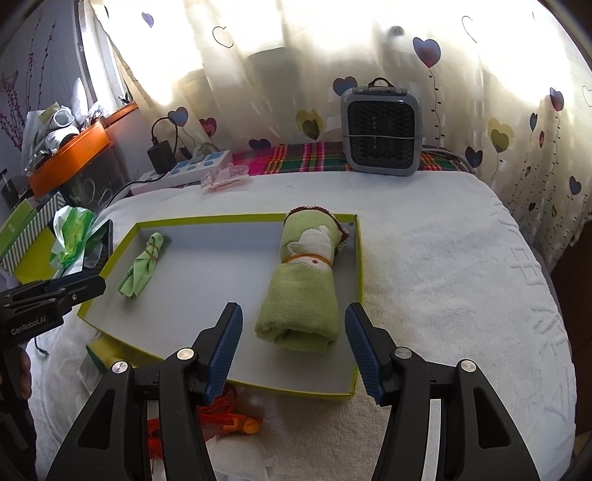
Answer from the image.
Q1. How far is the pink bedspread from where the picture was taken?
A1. I can't tell, because I don't see any pink bedspread.

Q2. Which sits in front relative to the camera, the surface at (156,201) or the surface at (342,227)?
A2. The surface at (342,227) is closer to the camera.

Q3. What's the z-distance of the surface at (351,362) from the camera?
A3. Depth: 14.0 cm.

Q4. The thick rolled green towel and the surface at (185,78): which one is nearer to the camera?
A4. The nearer one is the thick rolled green towel.

